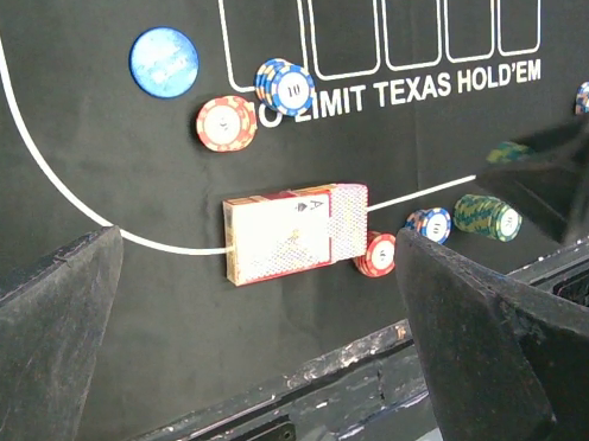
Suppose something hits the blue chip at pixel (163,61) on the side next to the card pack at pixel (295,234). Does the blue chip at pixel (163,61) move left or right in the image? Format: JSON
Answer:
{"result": "left"}
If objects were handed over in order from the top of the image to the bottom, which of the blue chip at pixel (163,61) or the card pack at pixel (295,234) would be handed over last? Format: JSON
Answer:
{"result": "the card pack"}
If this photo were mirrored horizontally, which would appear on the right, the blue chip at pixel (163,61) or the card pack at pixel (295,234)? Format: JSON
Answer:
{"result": "the blue chip"}
